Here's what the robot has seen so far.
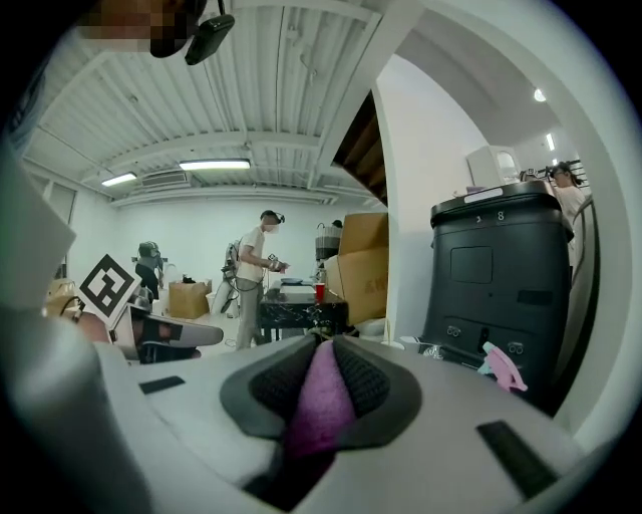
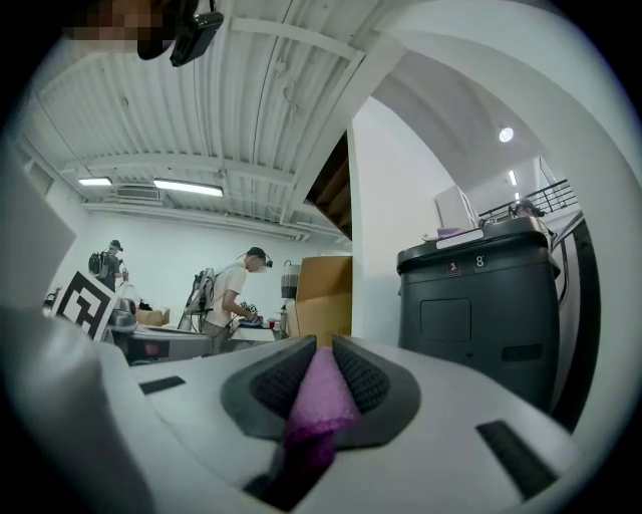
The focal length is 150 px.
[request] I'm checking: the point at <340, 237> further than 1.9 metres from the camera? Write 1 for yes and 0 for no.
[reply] 1
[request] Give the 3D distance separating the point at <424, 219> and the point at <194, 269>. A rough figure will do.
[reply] 3.78 metres
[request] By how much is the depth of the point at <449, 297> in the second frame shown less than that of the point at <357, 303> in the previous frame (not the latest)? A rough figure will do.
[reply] 0.56 metres
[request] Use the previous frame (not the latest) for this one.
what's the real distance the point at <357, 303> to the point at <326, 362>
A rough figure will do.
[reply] 0.87 metres
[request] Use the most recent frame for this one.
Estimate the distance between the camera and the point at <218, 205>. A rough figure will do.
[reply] 2.72 metres
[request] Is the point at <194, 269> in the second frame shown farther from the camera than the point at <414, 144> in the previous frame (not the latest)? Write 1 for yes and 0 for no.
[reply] 1
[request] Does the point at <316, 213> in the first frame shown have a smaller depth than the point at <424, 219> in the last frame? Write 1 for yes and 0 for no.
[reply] 0
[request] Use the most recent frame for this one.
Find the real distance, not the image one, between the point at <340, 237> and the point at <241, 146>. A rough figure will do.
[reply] 2.82 metres
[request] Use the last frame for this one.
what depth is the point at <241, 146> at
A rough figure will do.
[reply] 1.56 metres
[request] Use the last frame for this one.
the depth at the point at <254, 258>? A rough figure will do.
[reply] 1.36 metres
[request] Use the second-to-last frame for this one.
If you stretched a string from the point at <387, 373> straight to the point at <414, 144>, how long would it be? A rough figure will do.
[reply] 1.30 metres
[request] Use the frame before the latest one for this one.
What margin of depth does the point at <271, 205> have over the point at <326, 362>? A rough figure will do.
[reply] 3.15 metres
